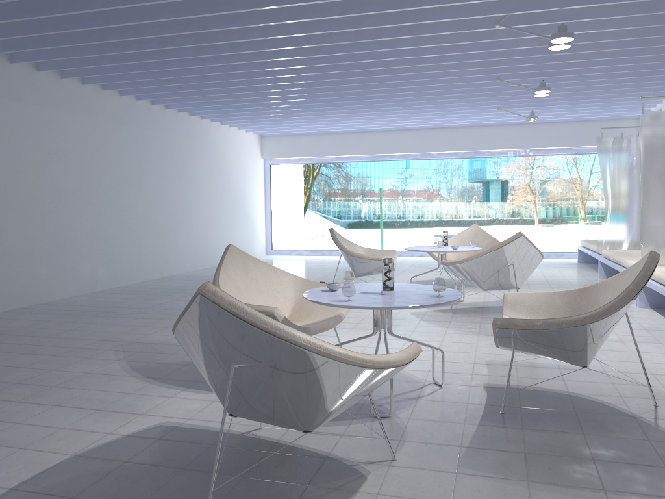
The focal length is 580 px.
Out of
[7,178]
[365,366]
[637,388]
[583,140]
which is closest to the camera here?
[365,366]

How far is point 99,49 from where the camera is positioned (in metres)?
5.45

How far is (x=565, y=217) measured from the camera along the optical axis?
12.0m

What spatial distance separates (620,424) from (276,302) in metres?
2.05

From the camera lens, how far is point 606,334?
264 centimetres

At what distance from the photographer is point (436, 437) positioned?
245 centimetres

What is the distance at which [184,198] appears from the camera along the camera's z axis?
8.95 metres

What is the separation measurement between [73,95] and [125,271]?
2.28 m

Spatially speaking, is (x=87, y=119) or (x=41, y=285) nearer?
(x=41, y=285)

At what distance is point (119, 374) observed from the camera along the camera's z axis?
345 cm

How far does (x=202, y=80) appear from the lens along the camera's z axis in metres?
6.71

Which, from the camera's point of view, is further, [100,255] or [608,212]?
[608,212]

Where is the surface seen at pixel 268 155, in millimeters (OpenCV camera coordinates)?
(-1310, -1922, 11796)

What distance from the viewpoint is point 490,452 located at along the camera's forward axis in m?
2.30

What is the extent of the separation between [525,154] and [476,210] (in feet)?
7.06

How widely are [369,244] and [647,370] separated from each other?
9842 mm

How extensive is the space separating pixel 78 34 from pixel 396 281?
460cm

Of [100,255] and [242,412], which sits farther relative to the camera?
[100,255]

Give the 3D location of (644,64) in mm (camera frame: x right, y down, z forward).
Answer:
(3446, -2040, 6360)

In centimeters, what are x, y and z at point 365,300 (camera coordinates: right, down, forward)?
(16, 25, 277)

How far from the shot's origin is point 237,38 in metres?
5.05

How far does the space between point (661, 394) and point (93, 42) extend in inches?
198

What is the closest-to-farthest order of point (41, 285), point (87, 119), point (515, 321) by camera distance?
point (515, 321) → point (41, 285) → point (87, 119)
